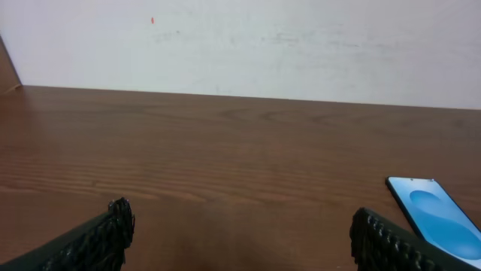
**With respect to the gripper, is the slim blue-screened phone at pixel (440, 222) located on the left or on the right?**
right

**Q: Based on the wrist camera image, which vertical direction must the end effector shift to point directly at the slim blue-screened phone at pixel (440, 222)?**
down

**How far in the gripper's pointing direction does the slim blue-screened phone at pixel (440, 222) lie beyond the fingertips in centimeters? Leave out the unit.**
15.0

